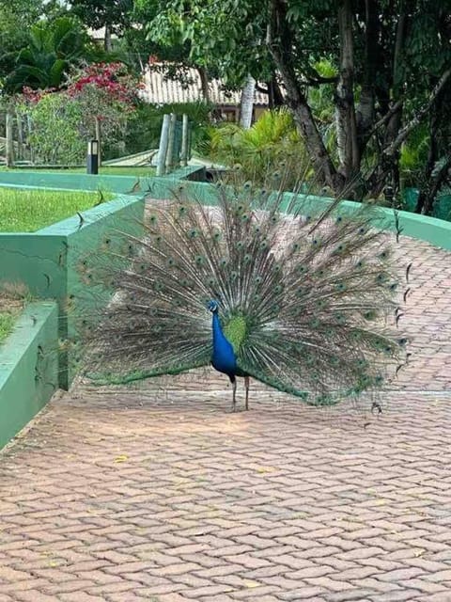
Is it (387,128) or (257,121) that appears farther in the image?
(257,121)

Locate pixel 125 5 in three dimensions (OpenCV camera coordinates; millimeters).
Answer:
(-2973, -8780, 34688)

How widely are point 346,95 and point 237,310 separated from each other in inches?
450

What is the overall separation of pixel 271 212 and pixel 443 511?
3.10 metres

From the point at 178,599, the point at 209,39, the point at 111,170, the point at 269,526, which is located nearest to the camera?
the point at 178,599

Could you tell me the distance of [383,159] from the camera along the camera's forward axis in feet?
64.6

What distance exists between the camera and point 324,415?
808 centimetres

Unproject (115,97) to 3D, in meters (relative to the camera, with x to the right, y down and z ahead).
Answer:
(-2.47, -4.56, 26.16)

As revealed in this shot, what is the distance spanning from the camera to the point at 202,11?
1734cm

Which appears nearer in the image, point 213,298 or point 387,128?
point 213,298

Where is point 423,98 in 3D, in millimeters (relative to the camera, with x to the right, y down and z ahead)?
(3333, -3412, 19672)

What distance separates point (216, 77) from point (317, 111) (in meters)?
10.3

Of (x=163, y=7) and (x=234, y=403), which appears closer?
(x=234, y=403)

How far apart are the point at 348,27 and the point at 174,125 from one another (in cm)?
388

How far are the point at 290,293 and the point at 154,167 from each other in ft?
51.1

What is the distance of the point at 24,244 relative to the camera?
28.2ft

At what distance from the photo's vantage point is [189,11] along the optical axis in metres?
18.0

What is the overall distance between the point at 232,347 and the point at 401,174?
1554 cm

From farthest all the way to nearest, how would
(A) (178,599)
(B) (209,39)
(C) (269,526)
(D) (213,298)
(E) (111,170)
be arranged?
(E) (111,170) > (B) (209,39) > (D) (213,298) > (C) (269,526) > (A) (178,599)

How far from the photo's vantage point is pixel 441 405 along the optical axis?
27.8 feet

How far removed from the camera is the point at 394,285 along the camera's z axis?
8.21 meters

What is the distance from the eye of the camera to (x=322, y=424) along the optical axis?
7793mm

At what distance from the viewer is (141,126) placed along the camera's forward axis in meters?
30.5
